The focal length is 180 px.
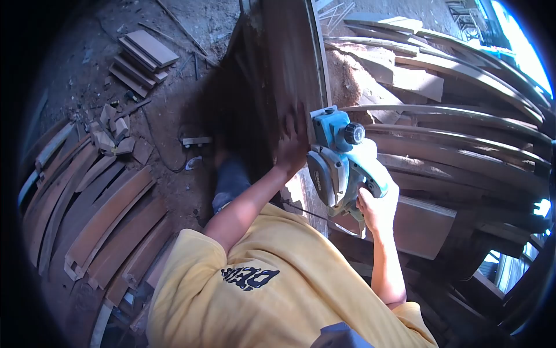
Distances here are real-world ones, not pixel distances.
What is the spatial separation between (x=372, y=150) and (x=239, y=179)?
0.45 m

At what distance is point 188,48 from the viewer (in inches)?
30.56

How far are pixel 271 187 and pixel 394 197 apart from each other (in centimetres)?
27.9

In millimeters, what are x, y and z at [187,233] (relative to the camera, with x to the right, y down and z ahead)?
(-203, 102, 295)

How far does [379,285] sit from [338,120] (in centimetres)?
39.1

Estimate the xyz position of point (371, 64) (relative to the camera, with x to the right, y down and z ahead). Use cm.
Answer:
(51.5, -74.6, 87.8)

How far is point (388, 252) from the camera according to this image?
315mm

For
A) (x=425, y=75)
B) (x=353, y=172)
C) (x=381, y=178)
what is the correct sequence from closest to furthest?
(x=381, y=178) → (x=353, y=172) → (x=425, y=75)

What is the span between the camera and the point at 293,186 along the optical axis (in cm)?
69.7

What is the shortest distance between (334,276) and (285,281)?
0.09 metres

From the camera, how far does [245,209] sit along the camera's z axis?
15.73 inches

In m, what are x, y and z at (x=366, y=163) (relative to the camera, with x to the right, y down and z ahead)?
(0.143, -0.034, 0.318)

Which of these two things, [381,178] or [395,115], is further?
[395,115]

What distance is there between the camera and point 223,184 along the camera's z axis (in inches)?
23.40

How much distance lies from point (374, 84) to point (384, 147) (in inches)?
17.01

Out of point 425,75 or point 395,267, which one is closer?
point 395,267

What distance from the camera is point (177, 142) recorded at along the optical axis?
1.00 meters

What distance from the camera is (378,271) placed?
0.34m

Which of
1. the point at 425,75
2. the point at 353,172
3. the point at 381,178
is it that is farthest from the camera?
the point at 425,75

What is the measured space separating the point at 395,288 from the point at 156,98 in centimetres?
147.5

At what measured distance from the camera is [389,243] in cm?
31.7

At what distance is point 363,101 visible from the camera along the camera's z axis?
99.6 centimetres
